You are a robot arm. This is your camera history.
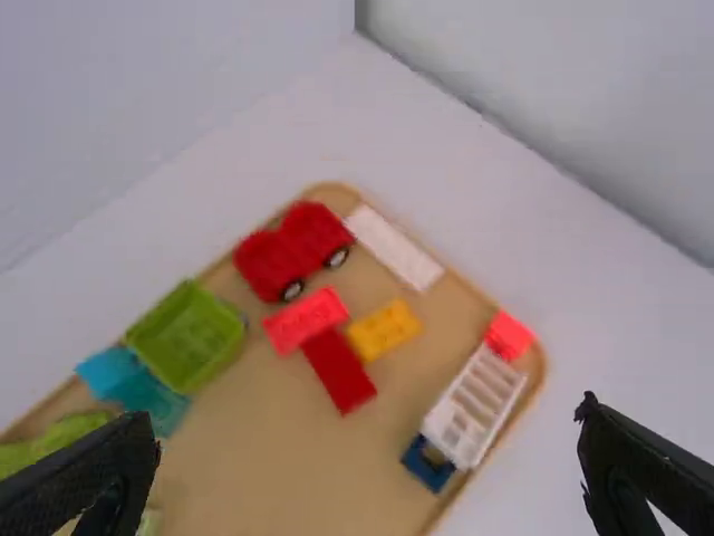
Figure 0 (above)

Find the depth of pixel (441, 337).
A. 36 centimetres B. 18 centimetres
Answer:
A
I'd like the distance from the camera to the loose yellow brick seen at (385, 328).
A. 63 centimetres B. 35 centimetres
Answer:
B
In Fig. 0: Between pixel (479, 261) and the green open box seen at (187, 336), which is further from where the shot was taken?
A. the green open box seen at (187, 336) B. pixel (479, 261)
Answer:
B
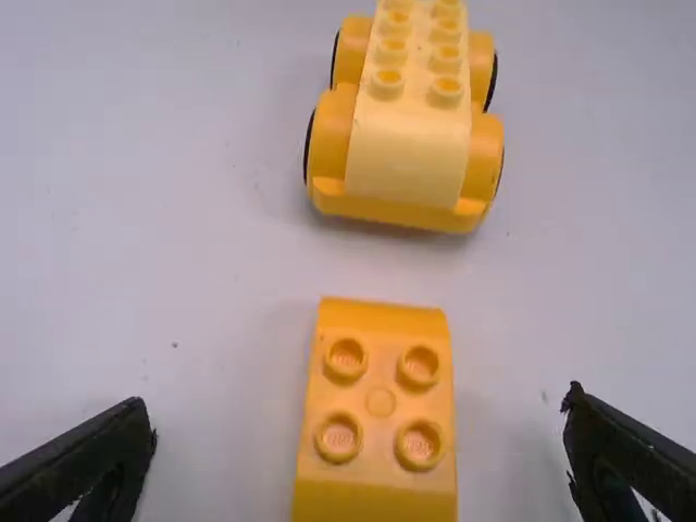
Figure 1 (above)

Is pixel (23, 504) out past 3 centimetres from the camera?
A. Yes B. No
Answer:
A
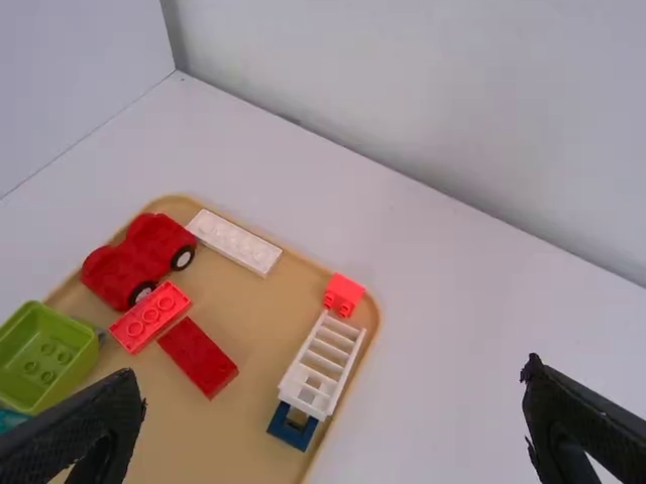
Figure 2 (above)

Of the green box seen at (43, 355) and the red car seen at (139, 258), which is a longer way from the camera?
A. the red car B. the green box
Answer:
A
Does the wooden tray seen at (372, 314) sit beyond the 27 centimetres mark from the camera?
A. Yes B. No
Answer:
A
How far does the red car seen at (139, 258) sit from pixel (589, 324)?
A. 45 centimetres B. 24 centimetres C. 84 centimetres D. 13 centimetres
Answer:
A
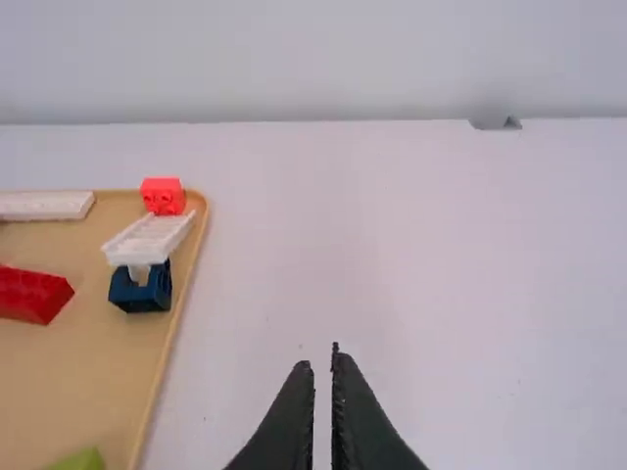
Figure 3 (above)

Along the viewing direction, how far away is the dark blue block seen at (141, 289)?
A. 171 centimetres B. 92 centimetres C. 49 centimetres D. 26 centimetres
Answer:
D
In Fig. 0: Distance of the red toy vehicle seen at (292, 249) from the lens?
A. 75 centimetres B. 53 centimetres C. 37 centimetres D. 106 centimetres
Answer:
C
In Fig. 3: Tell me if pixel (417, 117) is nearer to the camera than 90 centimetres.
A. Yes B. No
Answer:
A
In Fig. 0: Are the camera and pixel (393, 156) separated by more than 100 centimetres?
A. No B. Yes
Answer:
A
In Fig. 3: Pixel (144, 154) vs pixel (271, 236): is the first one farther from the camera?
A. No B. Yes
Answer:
B
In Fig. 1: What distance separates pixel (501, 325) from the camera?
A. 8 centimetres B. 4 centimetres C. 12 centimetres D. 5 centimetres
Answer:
C
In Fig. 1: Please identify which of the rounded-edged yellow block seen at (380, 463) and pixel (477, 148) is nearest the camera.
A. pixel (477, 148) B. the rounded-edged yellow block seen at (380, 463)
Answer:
B
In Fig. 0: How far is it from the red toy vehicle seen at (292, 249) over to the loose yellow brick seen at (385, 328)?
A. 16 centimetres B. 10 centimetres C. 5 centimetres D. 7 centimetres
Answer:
B
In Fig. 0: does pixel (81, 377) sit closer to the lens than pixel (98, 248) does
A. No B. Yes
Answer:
B
